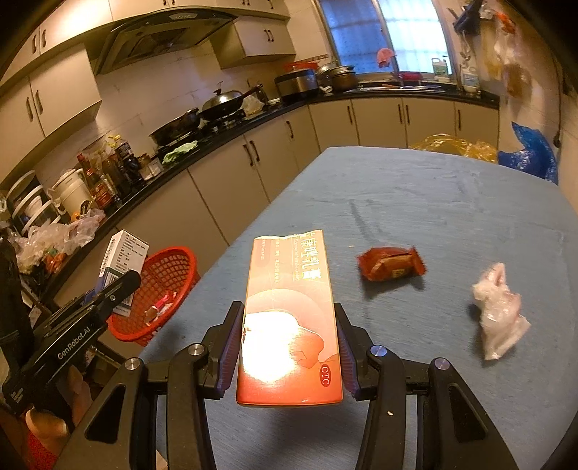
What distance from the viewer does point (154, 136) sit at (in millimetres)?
907

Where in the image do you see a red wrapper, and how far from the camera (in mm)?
(390, 263), 201 mm

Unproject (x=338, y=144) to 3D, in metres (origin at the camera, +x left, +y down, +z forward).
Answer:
(-0.428, -0.825, 1.578)

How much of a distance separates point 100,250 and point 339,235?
2.634 feet

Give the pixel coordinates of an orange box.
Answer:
[289,318]

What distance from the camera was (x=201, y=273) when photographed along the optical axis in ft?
3.340

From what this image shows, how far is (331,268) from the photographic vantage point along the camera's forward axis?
25.7 cm

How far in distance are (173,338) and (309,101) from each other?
1741 mm

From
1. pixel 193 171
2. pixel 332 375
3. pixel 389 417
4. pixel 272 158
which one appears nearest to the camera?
pixel 389 417

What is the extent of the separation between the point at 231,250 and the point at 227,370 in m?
0.269

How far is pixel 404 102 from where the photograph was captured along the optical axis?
3.471ft

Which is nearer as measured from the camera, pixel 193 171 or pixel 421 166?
pixel 421 166

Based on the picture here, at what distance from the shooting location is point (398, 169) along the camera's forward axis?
0.386 m

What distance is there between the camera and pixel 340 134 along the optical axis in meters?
1.498

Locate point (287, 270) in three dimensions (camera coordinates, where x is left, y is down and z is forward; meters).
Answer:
(-0.002, 0.012, 0.124)

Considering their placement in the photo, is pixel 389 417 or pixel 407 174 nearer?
pixel 389 417

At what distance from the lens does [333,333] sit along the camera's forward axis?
0.098 metres

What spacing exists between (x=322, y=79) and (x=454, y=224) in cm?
196.6

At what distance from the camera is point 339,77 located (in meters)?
1.398
